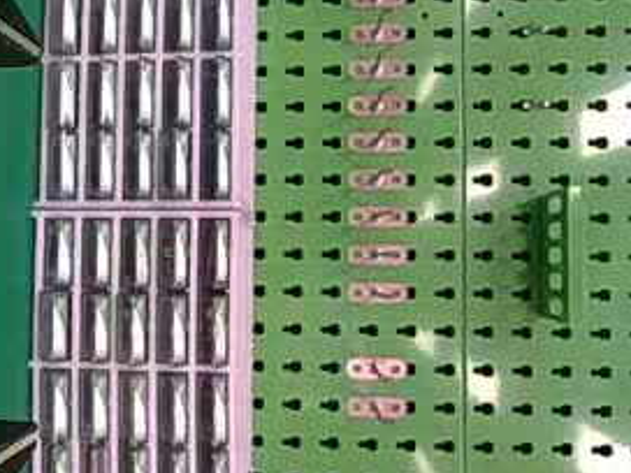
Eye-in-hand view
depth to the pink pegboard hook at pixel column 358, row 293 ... 65.9 centimetres
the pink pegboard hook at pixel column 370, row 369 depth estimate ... 65.4 centimetres
